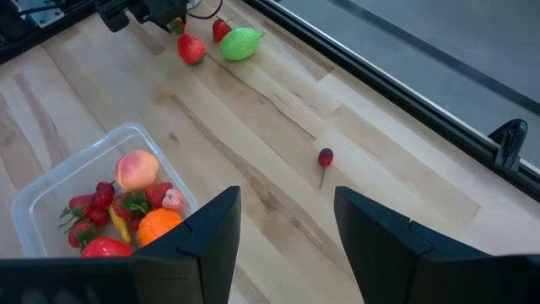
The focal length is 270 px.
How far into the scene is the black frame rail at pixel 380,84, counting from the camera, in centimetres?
41.5cm
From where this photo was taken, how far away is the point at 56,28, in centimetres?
53.2cm
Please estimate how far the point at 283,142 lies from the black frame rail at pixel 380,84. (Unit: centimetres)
17.4cm
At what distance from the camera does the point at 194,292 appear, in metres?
0.055m
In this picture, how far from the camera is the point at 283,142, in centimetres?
39.6cm
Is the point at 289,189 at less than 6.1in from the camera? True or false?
false
